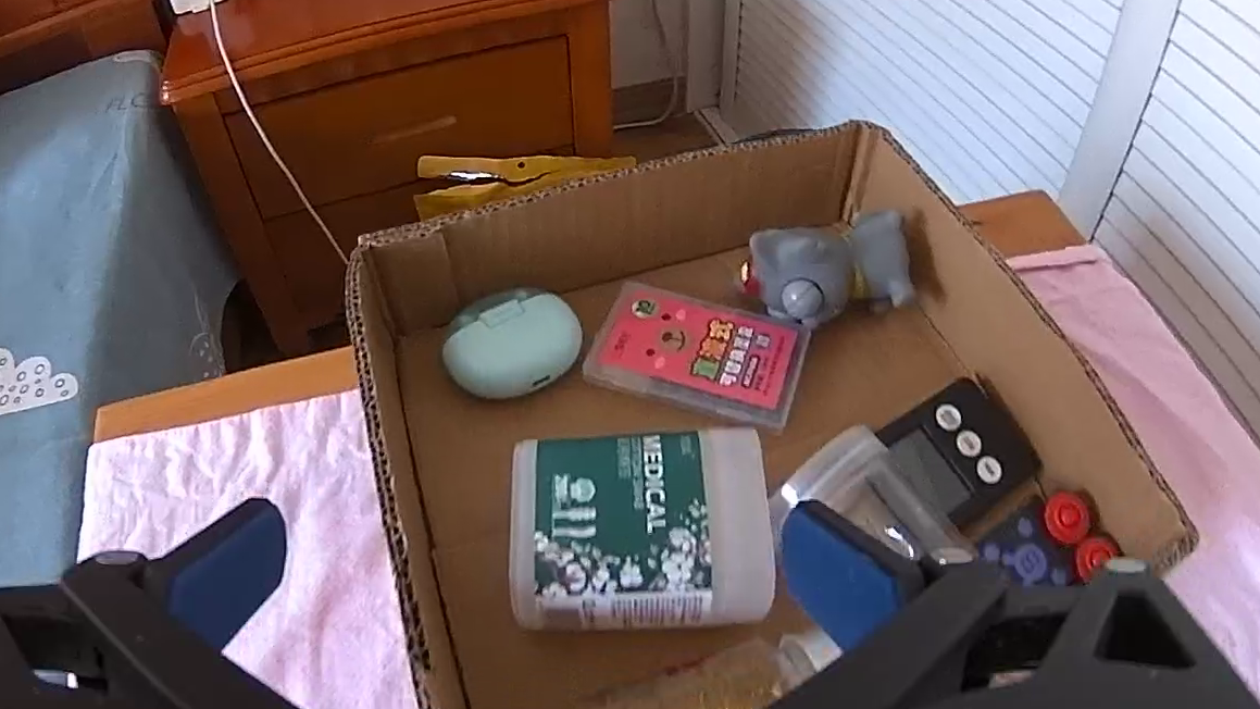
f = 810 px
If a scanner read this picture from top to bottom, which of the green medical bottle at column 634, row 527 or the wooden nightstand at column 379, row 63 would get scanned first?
the wooden nightstand
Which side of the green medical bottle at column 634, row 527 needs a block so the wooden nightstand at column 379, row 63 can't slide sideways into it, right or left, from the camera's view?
left
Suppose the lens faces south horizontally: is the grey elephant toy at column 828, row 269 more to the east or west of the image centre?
west
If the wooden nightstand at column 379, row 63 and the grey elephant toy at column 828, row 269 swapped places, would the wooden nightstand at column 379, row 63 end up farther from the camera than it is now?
no
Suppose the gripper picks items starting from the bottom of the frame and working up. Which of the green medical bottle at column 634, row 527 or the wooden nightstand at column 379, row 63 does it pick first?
the green medical bottle
